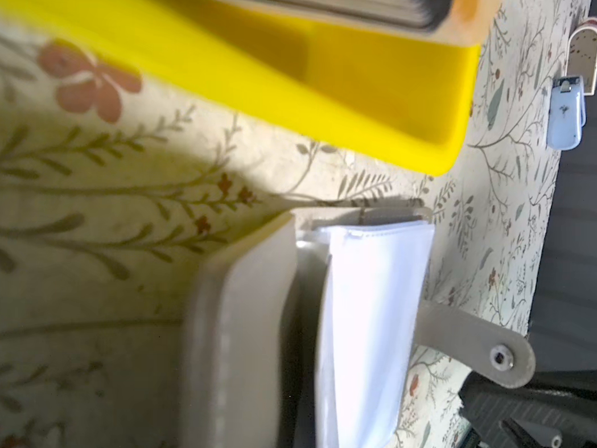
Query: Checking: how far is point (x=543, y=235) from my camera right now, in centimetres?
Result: 47.9 cm
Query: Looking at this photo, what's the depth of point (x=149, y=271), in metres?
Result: 0.077 m
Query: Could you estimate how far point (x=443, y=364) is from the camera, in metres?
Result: 0.241 m
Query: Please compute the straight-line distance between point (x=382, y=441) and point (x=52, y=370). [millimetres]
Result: 150 mm
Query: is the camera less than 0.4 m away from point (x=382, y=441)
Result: Yes
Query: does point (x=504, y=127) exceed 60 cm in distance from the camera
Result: No
